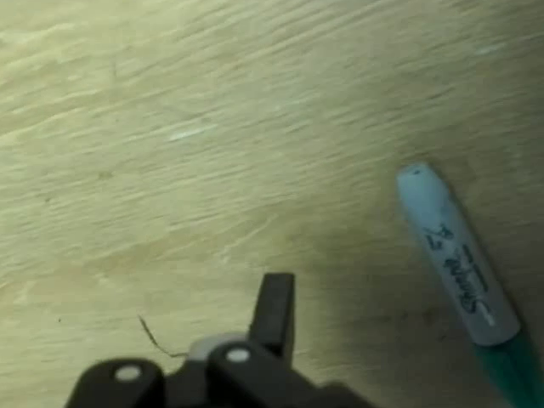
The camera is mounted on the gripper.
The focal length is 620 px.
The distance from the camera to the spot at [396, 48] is 0.219 m.
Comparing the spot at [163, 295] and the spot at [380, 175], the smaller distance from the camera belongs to the spot at [380, 175].
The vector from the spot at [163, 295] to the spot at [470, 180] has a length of 0.145 m.
